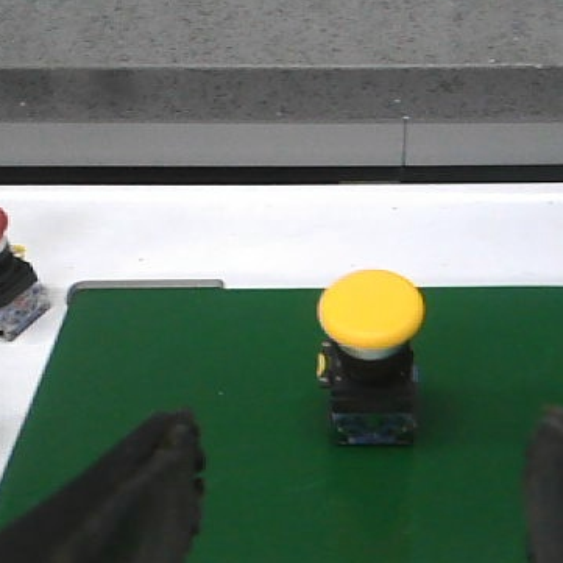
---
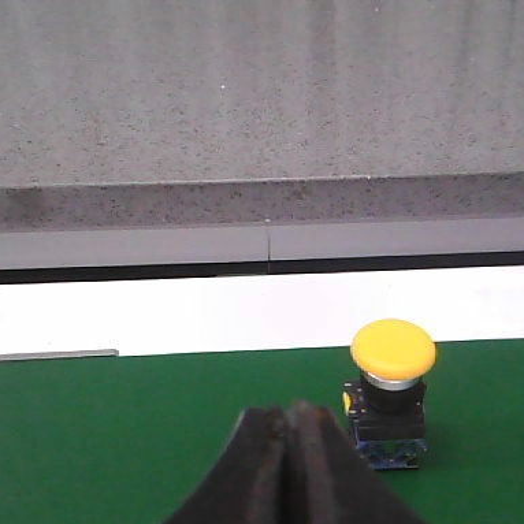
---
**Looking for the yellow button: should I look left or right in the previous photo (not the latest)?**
right

